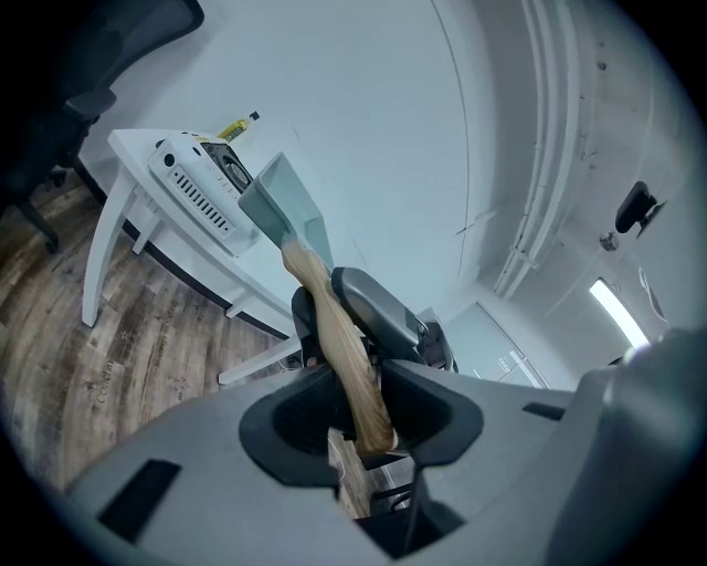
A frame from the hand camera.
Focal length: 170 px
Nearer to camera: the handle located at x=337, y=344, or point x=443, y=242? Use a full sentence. Measured from the camera, the closer of the handle located at x=337, y=344 and point x=443, y=242 is the handle located at x=337, y=344.
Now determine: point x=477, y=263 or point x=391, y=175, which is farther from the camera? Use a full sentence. Comparing point x=477, y=263 with point x=391, y=175, the object at greater depth is point x=477, y=263.
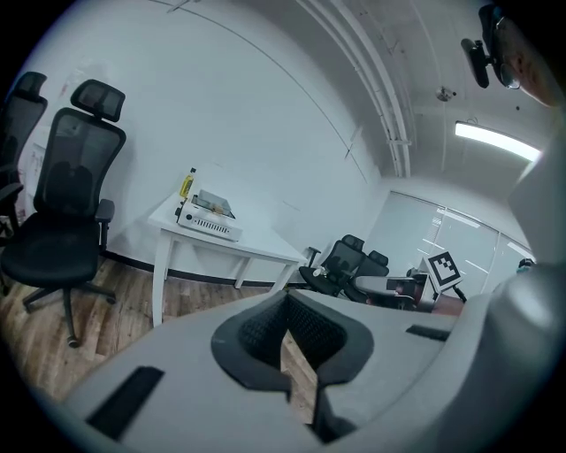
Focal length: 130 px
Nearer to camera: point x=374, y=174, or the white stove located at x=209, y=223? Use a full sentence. Measured from the camera, the closer of point x=374, y=174 and the white stove located at x=209, y=223 is the white stove located at x=209, y=223.
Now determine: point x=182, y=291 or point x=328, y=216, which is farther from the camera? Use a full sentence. Comparing point x=182, y=291 with point x=328, y=216, the object at greater depth is point x=328, y=216.
